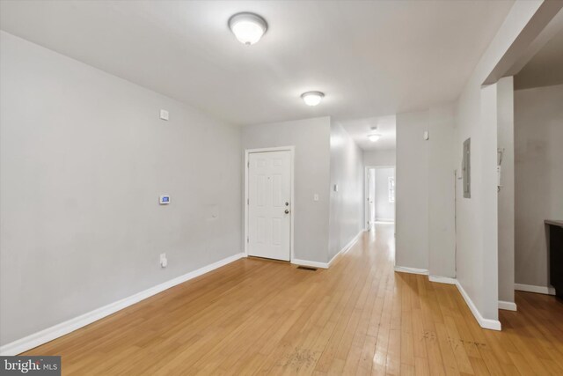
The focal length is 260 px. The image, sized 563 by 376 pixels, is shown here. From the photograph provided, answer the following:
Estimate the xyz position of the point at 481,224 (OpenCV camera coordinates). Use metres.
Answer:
(1.92, 0.35, 2.47)

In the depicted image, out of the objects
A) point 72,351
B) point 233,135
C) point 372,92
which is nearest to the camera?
point 72,351

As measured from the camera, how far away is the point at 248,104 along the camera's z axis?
380 cm

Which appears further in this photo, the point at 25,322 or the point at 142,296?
the point at 142,296

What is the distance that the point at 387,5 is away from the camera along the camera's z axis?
176cm

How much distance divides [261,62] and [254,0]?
86 cm

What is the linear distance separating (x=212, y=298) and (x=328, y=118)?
128 inches

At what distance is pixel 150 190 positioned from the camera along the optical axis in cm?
324

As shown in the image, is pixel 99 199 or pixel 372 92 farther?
pixel 372 92

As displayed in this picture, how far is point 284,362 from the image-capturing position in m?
1.97

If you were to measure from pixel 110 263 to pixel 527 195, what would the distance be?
512 centimetres

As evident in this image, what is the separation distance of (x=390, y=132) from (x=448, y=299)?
3.79 meters

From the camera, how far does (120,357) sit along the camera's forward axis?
204 cm

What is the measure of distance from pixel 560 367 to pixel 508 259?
1.10 meters

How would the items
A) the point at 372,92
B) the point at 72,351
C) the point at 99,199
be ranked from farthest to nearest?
the point at 372,92
the point at 99,199
the point at 72,351

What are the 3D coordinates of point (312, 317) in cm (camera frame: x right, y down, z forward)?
(32, 134, 267)

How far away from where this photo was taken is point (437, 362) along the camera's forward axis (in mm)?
1966

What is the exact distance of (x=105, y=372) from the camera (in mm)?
1853

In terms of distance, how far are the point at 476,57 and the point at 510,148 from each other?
3.51 feet

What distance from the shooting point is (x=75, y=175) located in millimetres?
2496

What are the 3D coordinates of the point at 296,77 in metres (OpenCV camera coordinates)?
(0.17, -1.25, 2.92)

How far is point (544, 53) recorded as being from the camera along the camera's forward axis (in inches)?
98.7

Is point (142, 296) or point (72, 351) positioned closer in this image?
point (72, 351)
